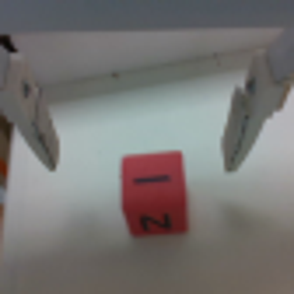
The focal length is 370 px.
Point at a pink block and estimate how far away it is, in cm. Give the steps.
Location: (152, 194)
Endpoints: (151, 156), (156, 233)
Size in the image = √((156 - 151)² + (233 - 156)²) = 77 px
Actual size ≈ 4.3 cm
Distance = focal length · actual size / size in the image = 370 · 4.3 / 77 = 20.7 cm
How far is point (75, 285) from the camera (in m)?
0.205
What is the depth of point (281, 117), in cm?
25.1
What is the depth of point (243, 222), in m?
0.214
